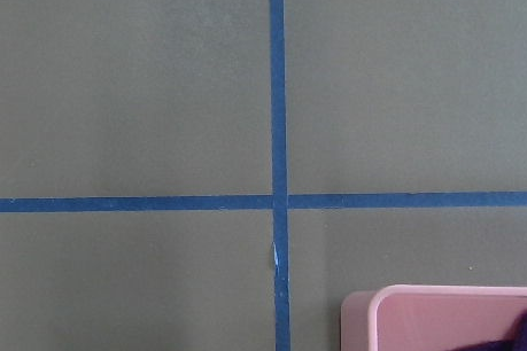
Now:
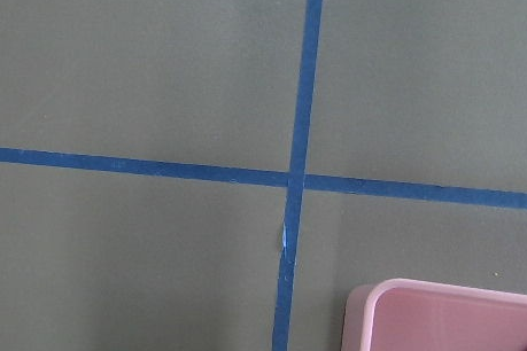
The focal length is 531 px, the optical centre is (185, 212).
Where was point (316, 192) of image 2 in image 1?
[299, 210]
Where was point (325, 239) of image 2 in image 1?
[313, 253]
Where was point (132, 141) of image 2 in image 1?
[121, 180]
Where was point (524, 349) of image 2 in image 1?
[503, 334]
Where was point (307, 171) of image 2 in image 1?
[289, 192]
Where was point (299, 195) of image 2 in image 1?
[284, 215]
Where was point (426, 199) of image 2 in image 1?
[400, 206]
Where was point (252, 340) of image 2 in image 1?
out of view
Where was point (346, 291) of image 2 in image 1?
[339, 300]
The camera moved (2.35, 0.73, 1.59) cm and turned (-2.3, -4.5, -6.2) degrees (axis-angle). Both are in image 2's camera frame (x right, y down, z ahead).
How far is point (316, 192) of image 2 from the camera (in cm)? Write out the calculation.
Match in image 1: (299, 210)
Lens distortion: small
With the camera's turn undone = (299, 210) rotated by (2.3, 4.5, 6.2) degrees = (344, 203)
Disparity in x = 344 - 316 = 28 px
Pixels from centre = 344 - 185 = 159 px
Depth = (focal length * move right - pixels from centre * move ahead) / disparity = (531 * 2.35 - 159 * 1.59) / 28 = (1247.85 - 252.81) / 28 = 995.04 / 28 = 35.5 cm
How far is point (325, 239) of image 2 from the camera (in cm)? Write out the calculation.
Match in image 1: (313, 253)
Lens distortion: small
With the camera's turn undone = (313, 253) rotated by (2.3, 4.5, 6.2) degrees = (353, 248)
Disparity in x = 353 - 325 = 28 px
Pixels from centre = 353 - 185 = 168 px
Depth = (focal length * move right - pixels from centre * move ahead) / disparity = (531 * 2.35 - 168 * 1.59) / 28 = (1247.85 - 267.12) / 28 = 980.73 / 28 = 35.0 cm
